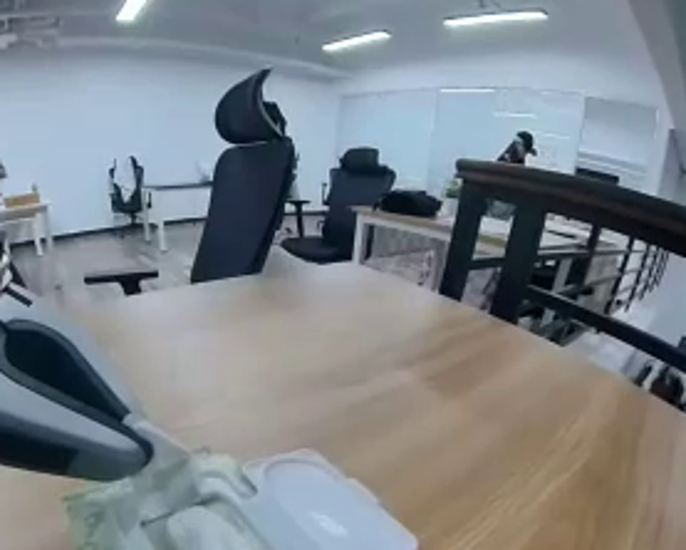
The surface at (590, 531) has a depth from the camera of 23.0 cm.
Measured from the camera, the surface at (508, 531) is 22.3 cm away.
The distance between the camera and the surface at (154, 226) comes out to 518.0 cm.
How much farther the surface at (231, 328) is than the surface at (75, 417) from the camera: 36.9 cm.
